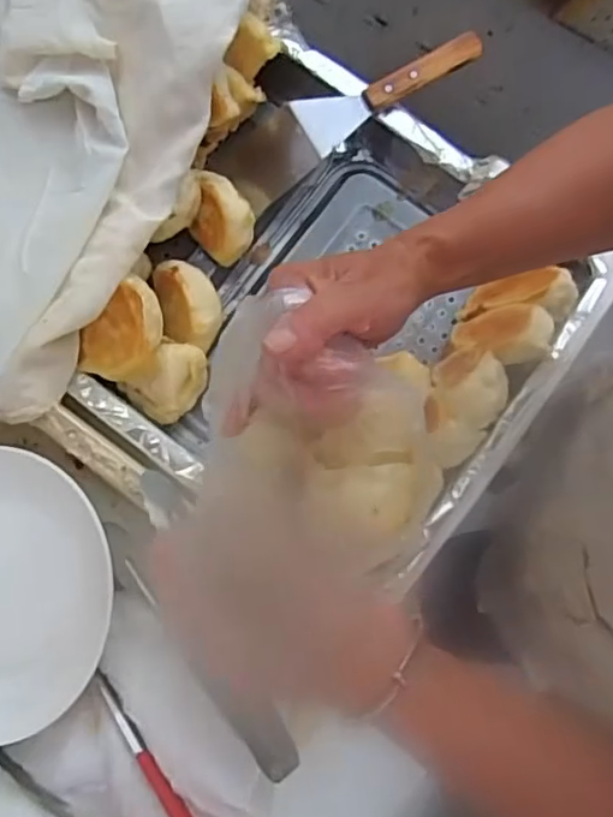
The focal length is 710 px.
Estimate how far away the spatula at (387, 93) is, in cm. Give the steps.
Edge pixels: (302, 133), (471, 32)
Real size: about 18.6 cm
Apparent size = sqrt((471 - 302)^2 + (133 - 32)^2) = 197 px
Depth = focal length * real size / apparent size = 710 * 18.6 / 197 = 67.0 cm
